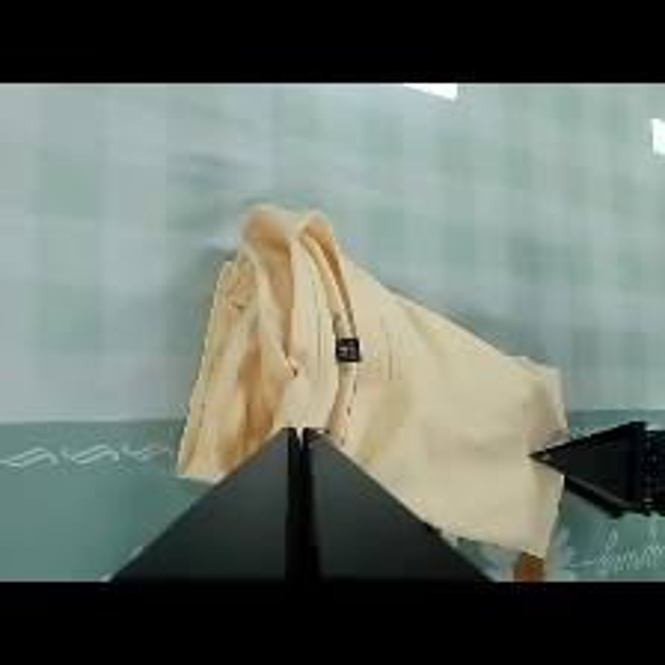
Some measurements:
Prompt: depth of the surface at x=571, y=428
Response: 62.8 centimetres.

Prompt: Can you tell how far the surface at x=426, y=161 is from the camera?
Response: 56.4 centimetres.

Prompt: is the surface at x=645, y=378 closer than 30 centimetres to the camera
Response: No.

